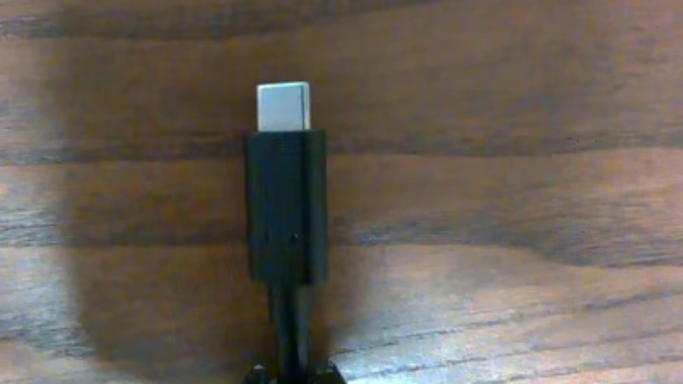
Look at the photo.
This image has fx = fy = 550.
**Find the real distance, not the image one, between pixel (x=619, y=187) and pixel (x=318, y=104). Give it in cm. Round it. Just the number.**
5

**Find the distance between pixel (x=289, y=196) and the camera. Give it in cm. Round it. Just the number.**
8

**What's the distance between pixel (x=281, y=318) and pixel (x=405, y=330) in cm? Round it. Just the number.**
2

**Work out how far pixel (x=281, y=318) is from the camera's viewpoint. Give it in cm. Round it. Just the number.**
9

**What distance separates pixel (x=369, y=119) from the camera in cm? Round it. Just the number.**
8

